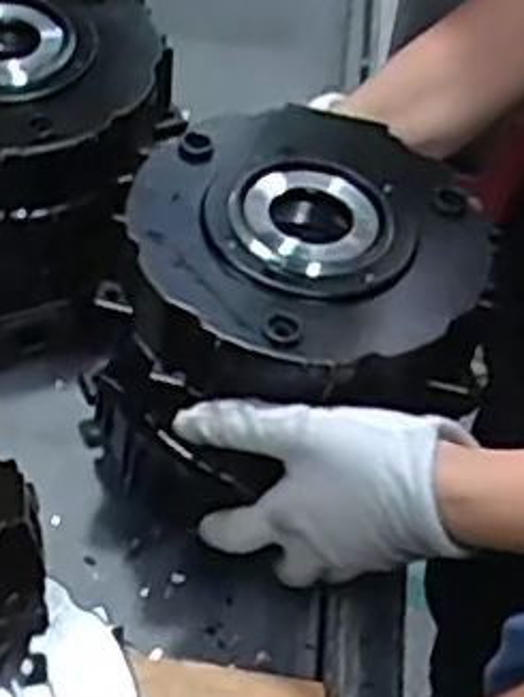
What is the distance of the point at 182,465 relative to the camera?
1.899 feet

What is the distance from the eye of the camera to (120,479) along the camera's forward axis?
2.056ft

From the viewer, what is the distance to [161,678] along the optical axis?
0.562m

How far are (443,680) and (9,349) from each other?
81.4cm

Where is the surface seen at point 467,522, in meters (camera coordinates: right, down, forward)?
(0.084, 0.072, 0.492)

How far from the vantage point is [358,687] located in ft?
1.898

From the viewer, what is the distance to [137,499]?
613 mm

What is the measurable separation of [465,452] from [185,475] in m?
0.146

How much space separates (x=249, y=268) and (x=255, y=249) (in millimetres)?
11

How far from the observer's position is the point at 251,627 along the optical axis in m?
0.601

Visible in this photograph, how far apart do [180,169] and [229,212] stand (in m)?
0.041

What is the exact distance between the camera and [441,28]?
2.320 ft

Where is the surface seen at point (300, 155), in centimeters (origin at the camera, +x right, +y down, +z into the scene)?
(1.8, -9.3, 58.3)

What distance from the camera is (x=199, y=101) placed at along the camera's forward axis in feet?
3.115

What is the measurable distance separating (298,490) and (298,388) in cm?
4.6

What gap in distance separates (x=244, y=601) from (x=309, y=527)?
0.096m

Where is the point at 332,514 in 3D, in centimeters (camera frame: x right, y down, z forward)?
(3.1, 7.3, 52.1)

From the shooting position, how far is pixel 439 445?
50.2 centimetres
